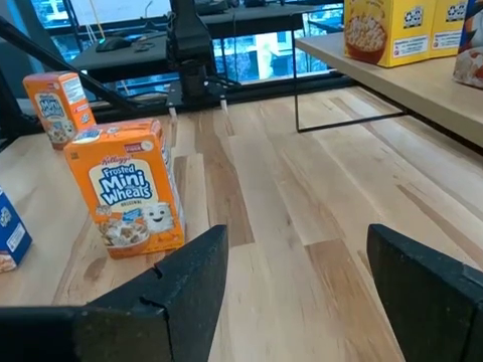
Give me the side offset to the orange box at column 129, row 186, measured from the fingertips. Report lengths in cm. Leave out the unit. Positive means left.
13.5
How much does the wrist need to advance for the fingertips to be even with the orange box at column 129, row 186 (cm)? Leave out the unit.
16.8
